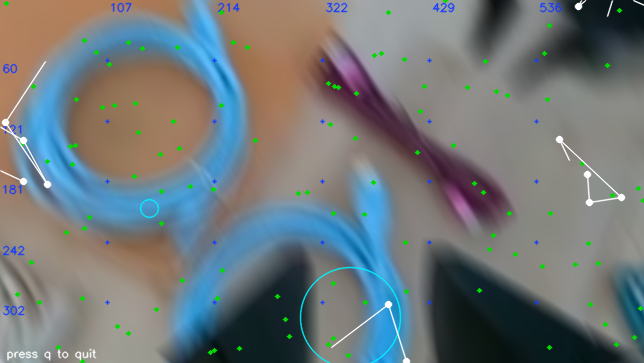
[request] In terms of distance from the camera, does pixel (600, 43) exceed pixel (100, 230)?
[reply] no
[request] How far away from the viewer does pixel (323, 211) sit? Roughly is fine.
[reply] approx. 41 cm
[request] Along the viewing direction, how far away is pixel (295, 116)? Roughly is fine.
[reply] approx. 44 cm
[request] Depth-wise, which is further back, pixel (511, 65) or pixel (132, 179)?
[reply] pixel (511, 65)
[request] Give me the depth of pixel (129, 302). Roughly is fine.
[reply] approx. 38 cm
